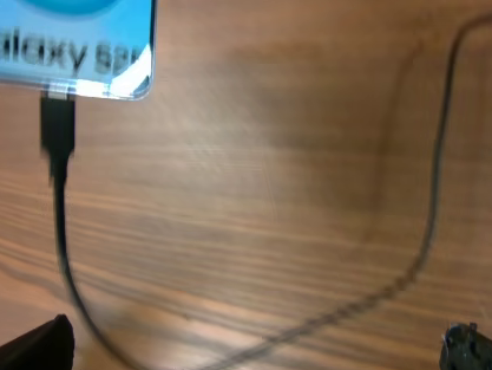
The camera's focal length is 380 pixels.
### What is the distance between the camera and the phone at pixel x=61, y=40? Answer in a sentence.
Its depth is about 0.139m.

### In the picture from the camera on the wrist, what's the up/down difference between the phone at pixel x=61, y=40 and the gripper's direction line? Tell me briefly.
Estimate: 0.066m up.

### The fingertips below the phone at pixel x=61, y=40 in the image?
Yes.

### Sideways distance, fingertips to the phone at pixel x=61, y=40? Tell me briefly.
Best guess: 0.072m to the left.

